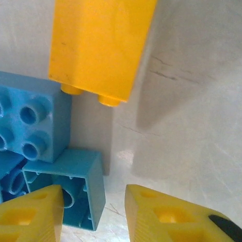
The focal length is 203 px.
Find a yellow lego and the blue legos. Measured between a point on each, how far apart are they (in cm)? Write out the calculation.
Yellow lego: pixel (101, 41), depth: about 6.5 cm
Blue legos: pixel (0, 118), depth: about 8.6 cm
Offset in the image plane: about 4.9 cm
Depth offset = 8.6 - 6.5 = 2.1 cm
Total distance = sqrt(offset in the image plane^2 + depth offset^2) = sqrt(4.9^2 + 2.1^2) = 5.3 cm
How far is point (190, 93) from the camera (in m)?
0.077
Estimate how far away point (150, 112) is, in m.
0.085
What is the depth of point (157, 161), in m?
0.094
